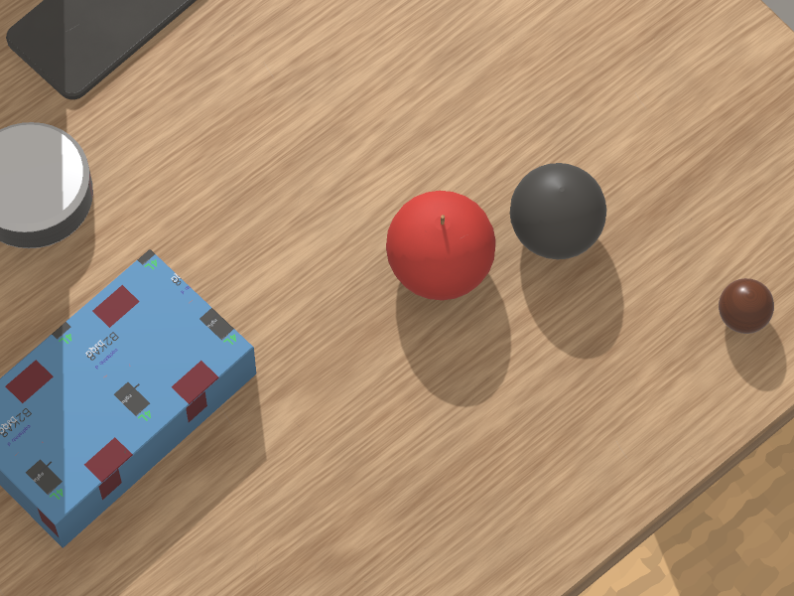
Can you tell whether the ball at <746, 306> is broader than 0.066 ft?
Yes.
